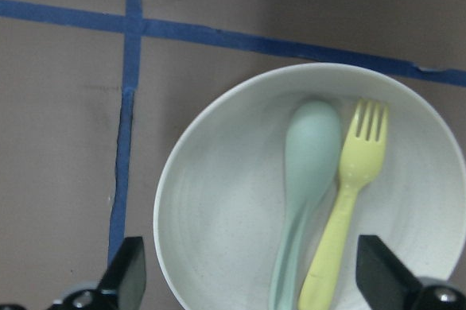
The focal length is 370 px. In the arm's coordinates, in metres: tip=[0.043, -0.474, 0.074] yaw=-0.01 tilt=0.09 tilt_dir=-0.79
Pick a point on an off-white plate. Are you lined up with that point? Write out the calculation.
Off-white plate: at (219, 210)
Spot straight below the gripper: (234, 175)
Gap right in the image ≈ -0.011 m
Gap up in the image ≈ -0.025 m
Image right, in the arm's axes = (cos(yaw), sin(yaw)) = (cos(-0.01), sin(-0.01)) = (1.000, -0.010)
Image up, in the arm's axes = (-sin(yaw), cos(yaw)) = (0.010, 1.000)
Move = gap right × image right + gap up × image up = -0.011 × (1.000, -0.010) + (-0.025) × (0.010, 1.000) = (-0.011, -0.025) m
New position = tip + move = (0.043, -0.474) + (-0.011, -0.025) = (0.032, -0.499) m
Distance to move = √((-0.011)² + (-0.025)²) = 0.027 m
Lined up (within 0.02 m)? 0.027 ≥ 0.02, so no
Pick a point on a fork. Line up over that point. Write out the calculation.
Fork: at (363, 154)
Spot straight below the gripper: (234, 175)
Gap right in the image ≈ 0.078 m
Gap up in the image ≈ 0.018 m
Image right, in the arm's axes = (cos(yaw), sin(yaw)) = (cos(-0.01), sin(-0.01)) = (1.000, -0.010)
Image up, in the arm's axes = (-sin(yaw), cos(yaw)) = (0.010, 1.000)
Move = gap right × image right + gap up × image up = 0.078 × (1.000, -0.010) + 0.018 × (0.010, 1.000) = (0.078, 0.017) m
New position = tip + move = (0.043, -0.474) + (0.078, 0.017) = (0.121, -0.457) m
Distance to move = √(0.078² + 0.017²) = 0.080 m
Lined up before moving (within 0.02 m)? 0.080 ≥ 0.02, so no
